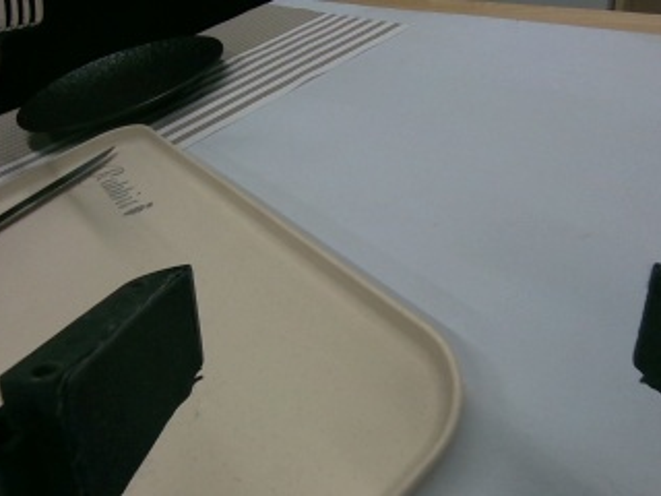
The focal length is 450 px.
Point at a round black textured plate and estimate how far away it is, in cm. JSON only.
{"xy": [133, 77], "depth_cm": 48.4}
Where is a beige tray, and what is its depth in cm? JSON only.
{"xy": [319, 410], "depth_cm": 16.5}
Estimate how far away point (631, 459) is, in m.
0.14
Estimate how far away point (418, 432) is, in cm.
15.2
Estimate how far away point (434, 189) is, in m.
0.26
